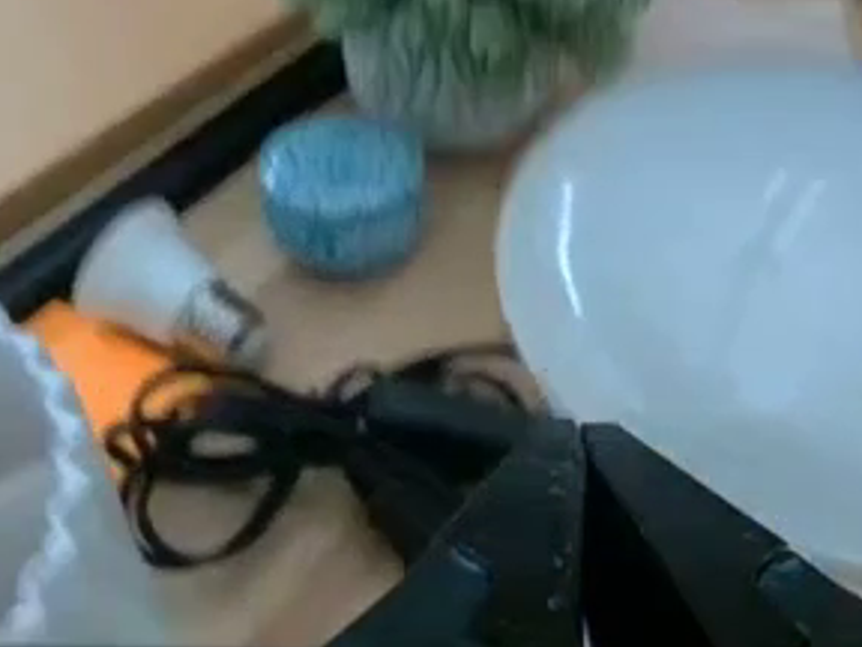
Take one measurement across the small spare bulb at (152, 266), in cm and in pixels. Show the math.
Real span ≈ 5.6 cm
Edges: (93, 242), (256, 310)
Span in the image = √((256 − 93)² + (310 − 242)²) = 177 px
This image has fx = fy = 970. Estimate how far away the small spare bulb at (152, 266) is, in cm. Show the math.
Distance = focal length × real span ÷ span in the image = 970 × 5.6 ÷ 177 = 30.7 cm
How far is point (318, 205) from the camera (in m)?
0.336
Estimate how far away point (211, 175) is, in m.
0.404
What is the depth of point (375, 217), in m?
0.339
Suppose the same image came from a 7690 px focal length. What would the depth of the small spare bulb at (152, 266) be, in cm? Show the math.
Distance = focal length × real span ÷ span in the image = 7690 × 5.6 ÷ 177 = 243.3 cm
